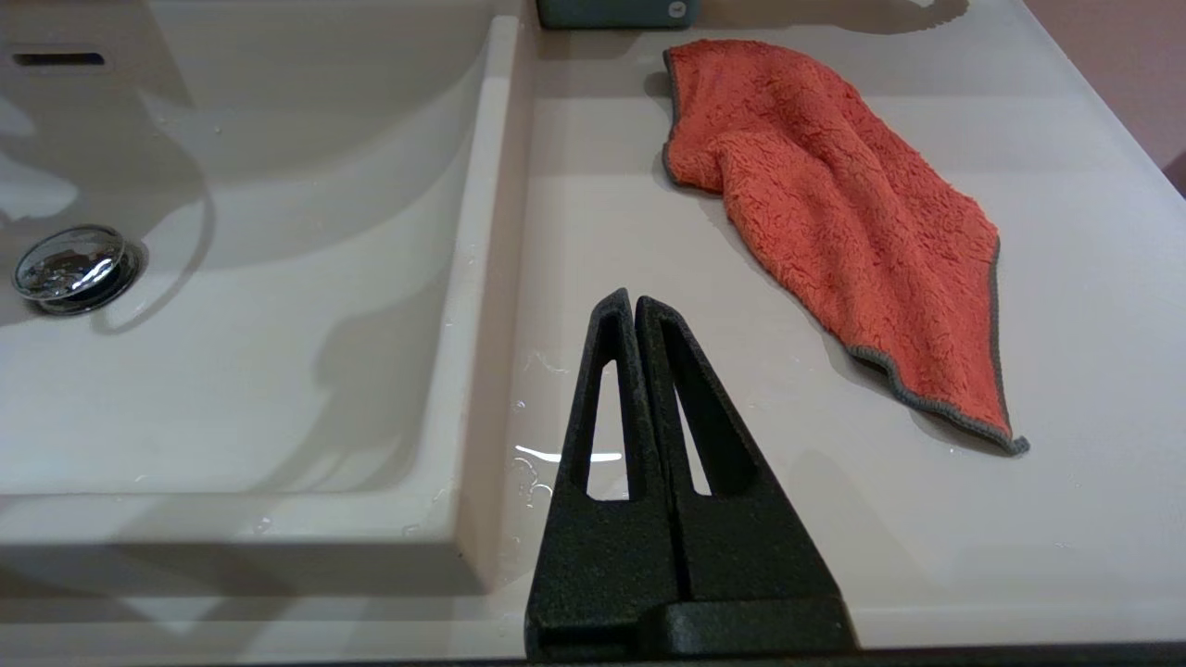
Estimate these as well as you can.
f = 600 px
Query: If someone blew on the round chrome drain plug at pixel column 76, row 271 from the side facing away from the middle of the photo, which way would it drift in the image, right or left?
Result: right
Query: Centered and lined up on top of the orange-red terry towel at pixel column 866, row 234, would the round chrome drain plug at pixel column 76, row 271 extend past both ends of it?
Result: no
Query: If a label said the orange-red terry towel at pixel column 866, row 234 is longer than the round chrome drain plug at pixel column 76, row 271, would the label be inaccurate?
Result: no
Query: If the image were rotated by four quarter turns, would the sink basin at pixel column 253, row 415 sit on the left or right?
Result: left
